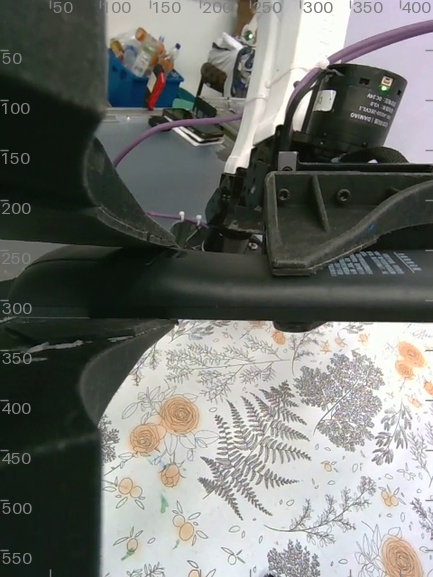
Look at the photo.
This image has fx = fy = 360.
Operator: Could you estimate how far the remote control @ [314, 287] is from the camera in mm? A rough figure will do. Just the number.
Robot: 116
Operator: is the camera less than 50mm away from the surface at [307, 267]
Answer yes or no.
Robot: no
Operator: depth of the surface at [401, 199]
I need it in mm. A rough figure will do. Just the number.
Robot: 153
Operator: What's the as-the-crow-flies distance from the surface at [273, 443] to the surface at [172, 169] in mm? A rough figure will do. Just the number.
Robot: 541
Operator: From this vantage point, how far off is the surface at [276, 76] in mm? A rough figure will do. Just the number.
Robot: 357
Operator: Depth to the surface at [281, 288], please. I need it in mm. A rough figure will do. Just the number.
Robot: 117
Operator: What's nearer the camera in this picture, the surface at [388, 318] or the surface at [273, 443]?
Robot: surface at [388, 318]
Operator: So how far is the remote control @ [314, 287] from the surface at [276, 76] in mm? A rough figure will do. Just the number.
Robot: 325
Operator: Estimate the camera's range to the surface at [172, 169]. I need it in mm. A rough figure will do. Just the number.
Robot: 702
